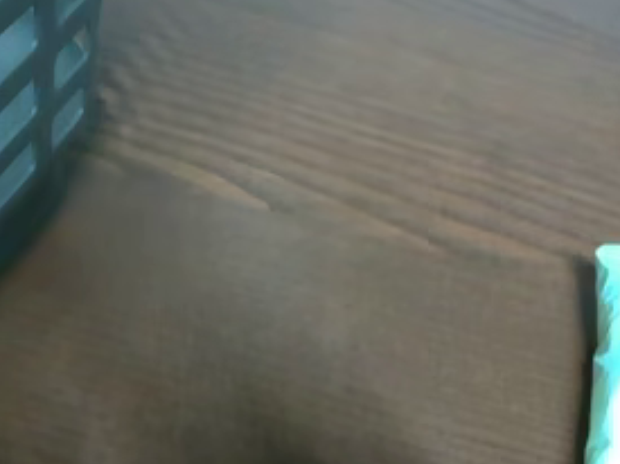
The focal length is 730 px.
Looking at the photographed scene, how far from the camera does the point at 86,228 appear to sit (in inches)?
10.84

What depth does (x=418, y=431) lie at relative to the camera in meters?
0.240

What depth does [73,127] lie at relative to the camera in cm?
25.4

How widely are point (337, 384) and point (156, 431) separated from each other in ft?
0.205

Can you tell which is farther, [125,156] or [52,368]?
[125,156]

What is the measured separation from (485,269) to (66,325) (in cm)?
16.3

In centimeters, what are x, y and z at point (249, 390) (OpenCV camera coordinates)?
(-2.0, 5.3, 24.0)

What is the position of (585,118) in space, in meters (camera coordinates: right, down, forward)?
(0.142, -0.058, 0.387)

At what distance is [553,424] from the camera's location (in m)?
0.252

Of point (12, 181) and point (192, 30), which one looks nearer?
point (12, 181)

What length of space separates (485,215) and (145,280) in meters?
0.149

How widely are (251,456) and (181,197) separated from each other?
0.115m

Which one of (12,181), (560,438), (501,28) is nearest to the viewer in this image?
(12,181)

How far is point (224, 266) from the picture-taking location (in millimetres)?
274

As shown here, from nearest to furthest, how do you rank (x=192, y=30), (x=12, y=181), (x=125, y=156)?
(x=12, y=181)
(x=125, y=156)
(x=192, y=30)

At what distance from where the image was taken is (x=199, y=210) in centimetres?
29.2

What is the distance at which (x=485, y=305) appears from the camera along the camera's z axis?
0.933 ft

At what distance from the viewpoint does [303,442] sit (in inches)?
9.06

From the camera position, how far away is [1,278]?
25.2 cm

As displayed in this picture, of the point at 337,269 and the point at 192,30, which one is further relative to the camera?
the point at 192,30

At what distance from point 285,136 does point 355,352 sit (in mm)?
117

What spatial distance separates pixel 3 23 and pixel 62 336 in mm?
109

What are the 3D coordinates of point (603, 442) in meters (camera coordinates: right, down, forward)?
(0.092, 0.066, 0.227)
